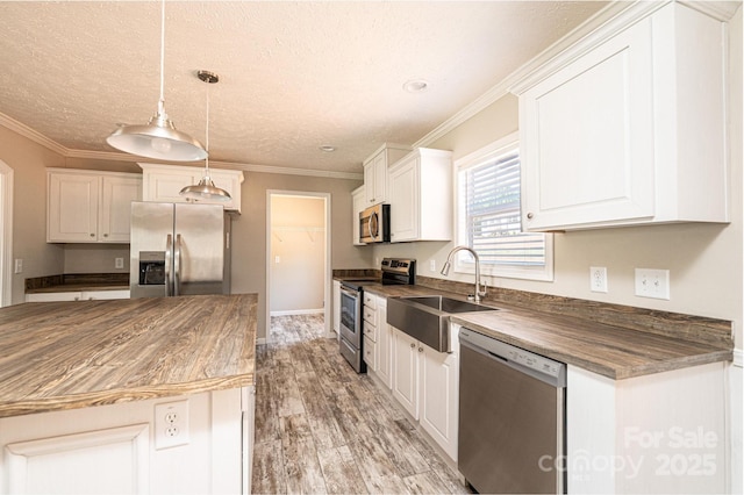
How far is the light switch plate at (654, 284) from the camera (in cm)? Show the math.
Edges: (634, 284), (669, 284)
Real span ~ 15.4 cm
Span in the image = 669 - 634 = 35 px
Focal length ~ 320 px
Depth = focal length * real span / span in the image = 320 * 15.4 / 35 = 140.8 cm
